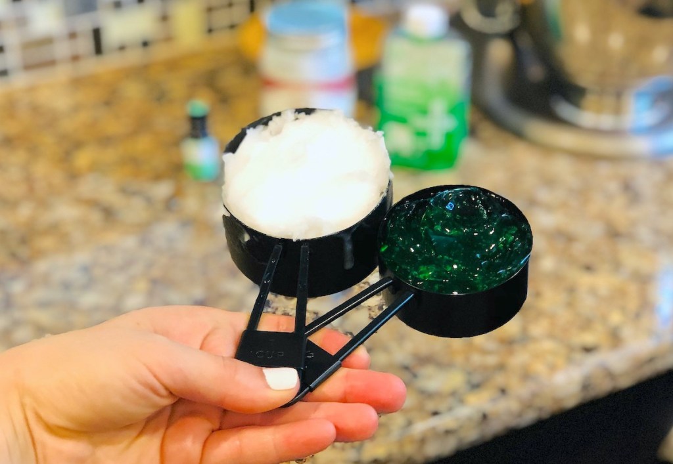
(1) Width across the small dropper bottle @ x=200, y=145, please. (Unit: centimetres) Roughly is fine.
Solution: About 3 cm.
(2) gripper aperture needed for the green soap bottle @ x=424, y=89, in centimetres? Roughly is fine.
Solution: About 8 cm.
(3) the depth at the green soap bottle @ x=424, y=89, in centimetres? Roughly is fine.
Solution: About 95 cm.
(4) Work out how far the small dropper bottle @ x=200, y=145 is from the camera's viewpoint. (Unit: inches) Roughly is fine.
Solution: About 37 in.
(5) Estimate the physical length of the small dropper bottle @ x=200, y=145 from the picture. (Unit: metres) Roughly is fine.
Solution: About 0.07 m.
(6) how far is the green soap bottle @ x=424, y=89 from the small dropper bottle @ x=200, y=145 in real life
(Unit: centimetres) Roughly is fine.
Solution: About 19 cm.
